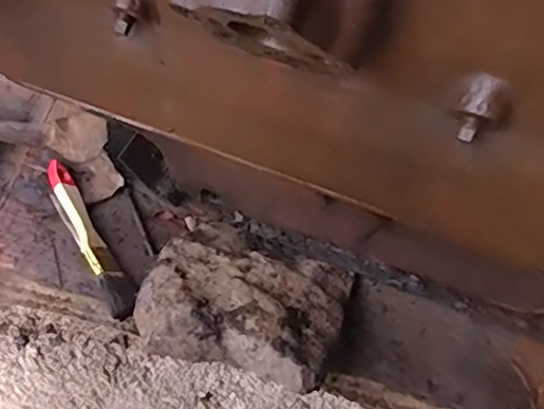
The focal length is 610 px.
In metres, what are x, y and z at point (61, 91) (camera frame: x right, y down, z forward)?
(-0.157, -0.082, 0.447)

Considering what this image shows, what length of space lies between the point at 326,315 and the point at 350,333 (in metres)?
0.057

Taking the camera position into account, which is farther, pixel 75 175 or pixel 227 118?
pixel 75 175

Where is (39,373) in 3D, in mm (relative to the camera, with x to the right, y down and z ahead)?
(-198, 144, 488)

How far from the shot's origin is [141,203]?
543 millimetres

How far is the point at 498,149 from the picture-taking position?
1.068ft

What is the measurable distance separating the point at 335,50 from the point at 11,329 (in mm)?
369

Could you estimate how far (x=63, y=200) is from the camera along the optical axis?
1.707 ft

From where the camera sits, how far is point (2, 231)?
0.521 meters

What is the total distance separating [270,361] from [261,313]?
0.033 metres

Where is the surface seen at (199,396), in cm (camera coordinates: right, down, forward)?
(-6.2, 16.2, 49.5)

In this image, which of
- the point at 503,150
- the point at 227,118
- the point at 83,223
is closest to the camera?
the point at 503,150

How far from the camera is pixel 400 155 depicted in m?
0.353

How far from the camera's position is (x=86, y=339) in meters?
0.489

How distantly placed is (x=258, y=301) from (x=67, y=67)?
212mm

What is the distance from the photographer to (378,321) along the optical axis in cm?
49.8

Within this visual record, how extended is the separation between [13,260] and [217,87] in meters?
0.262

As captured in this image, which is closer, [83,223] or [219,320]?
[219,320]

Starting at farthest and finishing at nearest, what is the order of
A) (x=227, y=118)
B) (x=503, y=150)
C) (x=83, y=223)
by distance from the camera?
(x=83, y=223), (x=227, y=118), (x=503, y=150)

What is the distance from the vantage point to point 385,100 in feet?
1.107

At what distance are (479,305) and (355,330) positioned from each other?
9.3cm

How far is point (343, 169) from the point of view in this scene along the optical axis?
383mm

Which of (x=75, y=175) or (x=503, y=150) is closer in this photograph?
(x=503, y=150)
